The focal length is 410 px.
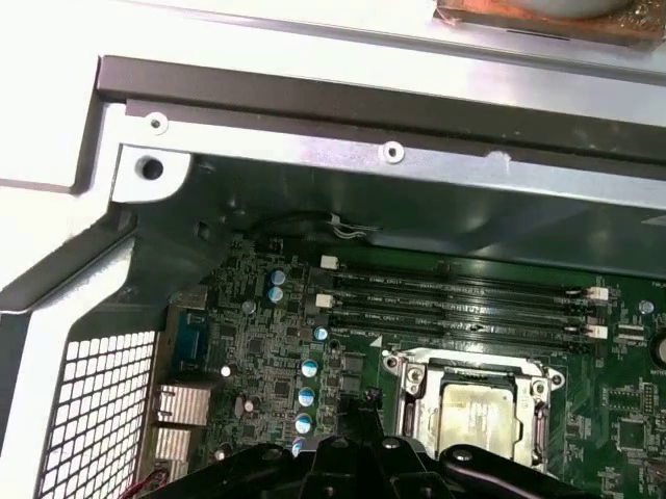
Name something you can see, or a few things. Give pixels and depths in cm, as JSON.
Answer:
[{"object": "cpu", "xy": [477, 414], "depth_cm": 21.9}]

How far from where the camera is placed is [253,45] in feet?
0.873

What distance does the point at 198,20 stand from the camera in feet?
0.884

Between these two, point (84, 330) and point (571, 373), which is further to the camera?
point (571, 373)

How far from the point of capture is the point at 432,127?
87 mm

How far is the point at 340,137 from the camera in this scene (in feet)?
0.287

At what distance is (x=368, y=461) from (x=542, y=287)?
0.561 ft

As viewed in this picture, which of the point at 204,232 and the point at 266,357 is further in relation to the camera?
the point at 266,357

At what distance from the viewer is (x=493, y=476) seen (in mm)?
98

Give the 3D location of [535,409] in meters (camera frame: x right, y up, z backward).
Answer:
(0.112, -0.084, -0.224)

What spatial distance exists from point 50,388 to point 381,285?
0.551 feet

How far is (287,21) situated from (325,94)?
22.3cm

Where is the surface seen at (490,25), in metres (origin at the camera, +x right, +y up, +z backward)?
(0.108, 0.156, -0.277)

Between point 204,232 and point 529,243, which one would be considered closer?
point 204,232

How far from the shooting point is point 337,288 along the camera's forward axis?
0.746 feet

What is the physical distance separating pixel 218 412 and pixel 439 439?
11.9cm

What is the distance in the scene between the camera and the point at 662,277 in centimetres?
23.6

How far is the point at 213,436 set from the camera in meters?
0.220
